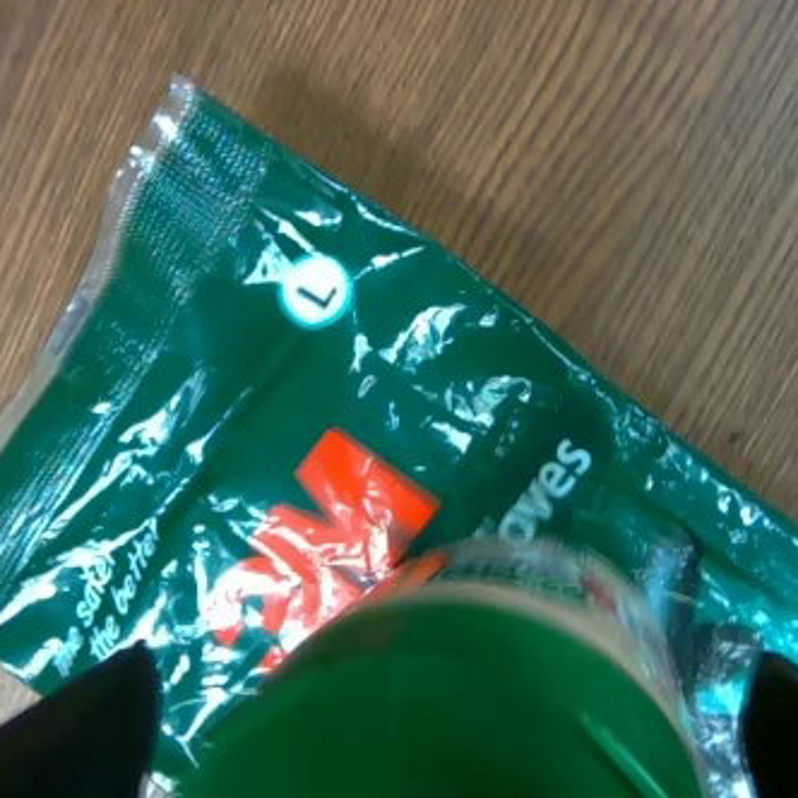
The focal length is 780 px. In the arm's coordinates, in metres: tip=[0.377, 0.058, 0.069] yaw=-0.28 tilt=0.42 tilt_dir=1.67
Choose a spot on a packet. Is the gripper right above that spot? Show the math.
Packet: at (299, 412)
Going straight down, the gripper lands at: (504, 559)
Offset right in the image ≈ -0.045 m
Offset up in the image ≈ 0.029 m
Image right, in the arm's axes = (cos(yaw), sin(yaw)) = (cos(-0.28), sin(-0.28)) = (0.961, -0.276)
Image up, in the arm's axes = (-sin(yaw), cos(yaw)) = (0.276, 0.961)
Move = offset right × image right + offset up × image up = -0.045 × (0.961, -0.276) + 0.029 × (0.276, 0.961) = (-0.035, 0.040) m
Goal = tip + move = (0.377, 0.058) + (-0.035, 0.040) = (0.342, 0.098) m
Distance to move = √((-0.035)² + 0.040²) = 0.053 m
Lined up (within 0.02 m)? 0.053 ≥ 0.02, so no
